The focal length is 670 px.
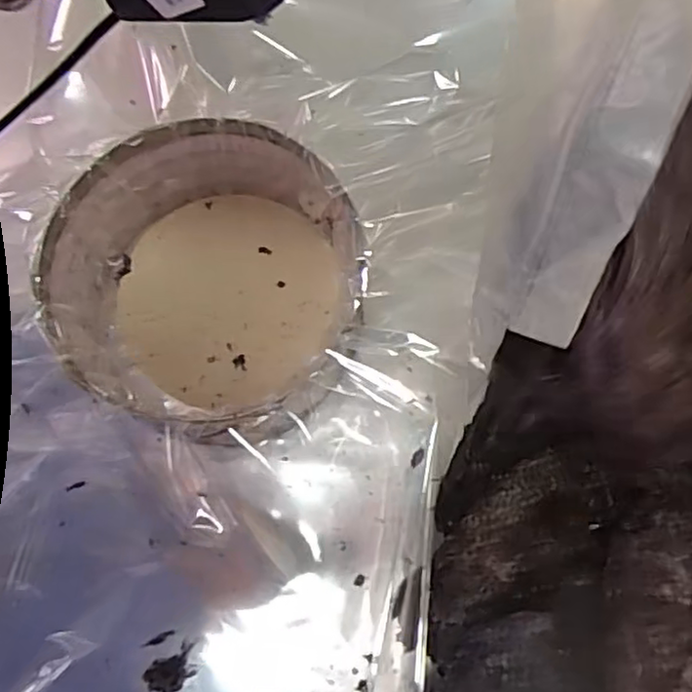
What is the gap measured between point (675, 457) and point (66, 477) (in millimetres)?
347

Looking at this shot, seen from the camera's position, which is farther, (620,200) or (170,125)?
(170,125)

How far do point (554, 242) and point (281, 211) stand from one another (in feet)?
0.990

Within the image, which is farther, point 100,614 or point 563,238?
point 100,614

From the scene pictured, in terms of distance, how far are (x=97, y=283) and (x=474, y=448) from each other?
281 mm

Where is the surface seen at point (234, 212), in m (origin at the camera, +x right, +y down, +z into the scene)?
(-0.081, -0.097, 0.487)

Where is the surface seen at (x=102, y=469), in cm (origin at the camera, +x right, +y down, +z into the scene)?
(-15.3, 7.8, 42.2)

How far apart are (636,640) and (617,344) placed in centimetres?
15.7

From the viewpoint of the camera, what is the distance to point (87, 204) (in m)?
0.412

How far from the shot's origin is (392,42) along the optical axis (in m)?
0.460

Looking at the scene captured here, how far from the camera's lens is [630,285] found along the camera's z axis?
24.6 cm

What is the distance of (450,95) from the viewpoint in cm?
44.4

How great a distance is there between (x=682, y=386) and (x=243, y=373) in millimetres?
276

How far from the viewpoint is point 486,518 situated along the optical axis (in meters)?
0.345

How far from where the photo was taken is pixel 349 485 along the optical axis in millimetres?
455

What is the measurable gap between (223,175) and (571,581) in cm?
33.7

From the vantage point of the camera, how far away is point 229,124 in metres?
0.418

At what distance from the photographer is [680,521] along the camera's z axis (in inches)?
12.81

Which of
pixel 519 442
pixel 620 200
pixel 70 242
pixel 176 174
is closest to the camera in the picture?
pixel 620 200

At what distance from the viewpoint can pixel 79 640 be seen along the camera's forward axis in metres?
0.420

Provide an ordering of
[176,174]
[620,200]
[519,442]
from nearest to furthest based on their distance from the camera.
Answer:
1. [620,200]
2. [519,442]
3. [176,174]

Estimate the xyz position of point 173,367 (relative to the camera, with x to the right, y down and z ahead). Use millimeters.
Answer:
(-117, 15, 457)
